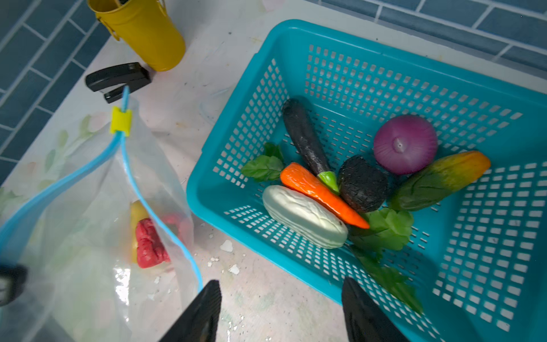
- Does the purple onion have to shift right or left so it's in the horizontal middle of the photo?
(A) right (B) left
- B
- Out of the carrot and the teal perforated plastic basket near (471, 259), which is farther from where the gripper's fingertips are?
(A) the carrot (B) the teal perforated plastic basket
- B
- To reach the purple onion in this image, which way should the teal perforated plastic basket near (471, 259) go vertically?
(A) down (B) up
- B
